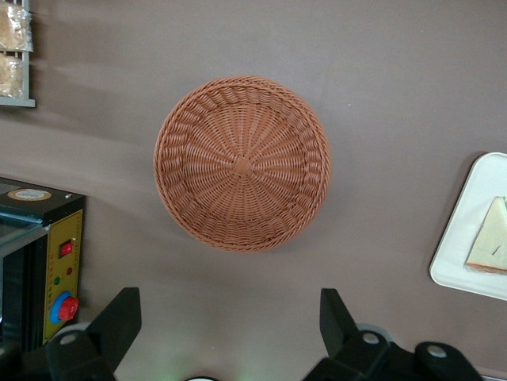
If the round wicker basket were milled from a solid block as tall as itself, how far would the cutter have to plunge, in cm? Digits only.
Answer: 4.3
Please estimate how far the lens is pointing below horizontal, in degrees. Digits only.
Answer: 76
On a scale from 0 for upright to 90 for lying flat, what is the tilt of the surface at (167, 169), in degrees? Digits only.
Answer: 29
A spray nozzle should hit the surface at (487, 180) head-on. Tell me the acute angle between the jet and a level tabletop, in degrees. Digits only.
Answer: 90
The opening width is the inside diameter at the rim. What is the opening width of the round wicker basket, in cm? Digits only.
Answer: 27.4
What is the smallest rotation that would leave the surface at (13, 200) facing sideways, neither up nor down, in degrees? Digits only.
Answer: 1
